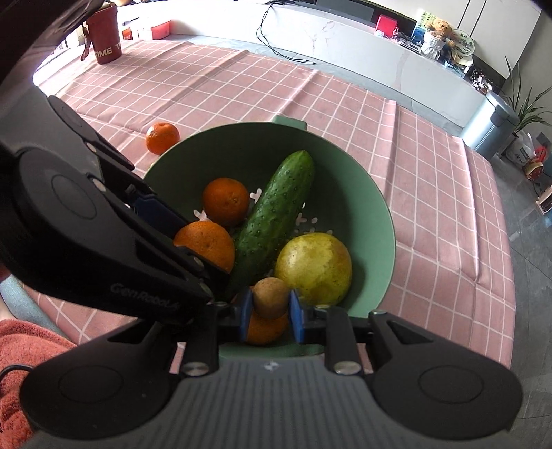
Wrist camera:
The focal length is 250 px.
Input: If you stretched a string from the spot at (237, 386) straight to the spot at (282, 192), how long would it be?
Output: Roughly 17.3 cm.
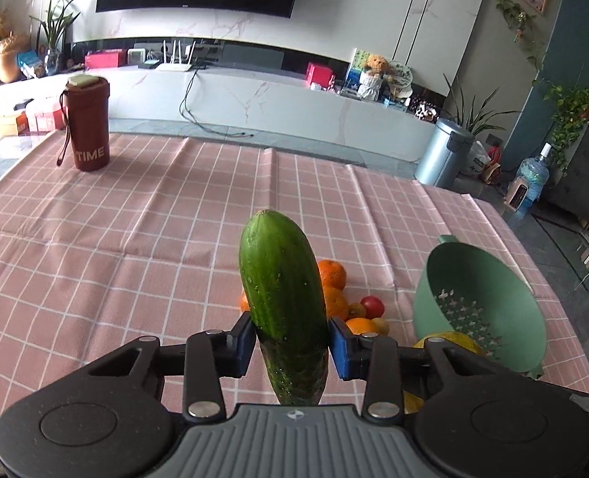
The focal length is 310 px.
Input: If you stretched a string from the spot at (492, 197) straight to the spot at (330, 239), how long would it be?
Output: Roughly 202.1 cm.
